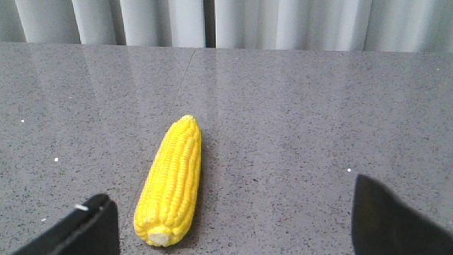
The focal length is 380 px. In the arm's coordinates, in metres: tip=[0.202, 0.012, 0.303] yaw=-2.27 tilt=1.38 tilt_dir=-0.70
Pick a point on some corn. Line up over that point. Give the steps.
Corn: at (165, 211)
Where the gripper would land: below the image
Error right in the image ≈ -0.066 m
Error up in the image ≈ 0.148 m
Image right, in the arm's axes = (cos(yaw), sin(yaw)) = (cos(-2.27), sin(-2.27)) = (-0.644, -0.765)
Image up, in the arm's axes = (-sin(yaw), cos(yaw)) = (0.765, -0.644)
Move = error right * image right + error up * image up = -0.066 * (-0.644, -0.765) + 0.148 * (0.765, -0.644) = (0.156, -0.045) m
New position = tip + move = (0.202, 0.012) + (0.156, -0.045) = (0.358, -0.033) m
Length of the move = sqrt(0.156^2 + (-0.045)^2) = 0.162 m
Lined up before moving (within 0.02 m)? 0.162 >= 0.02, so no
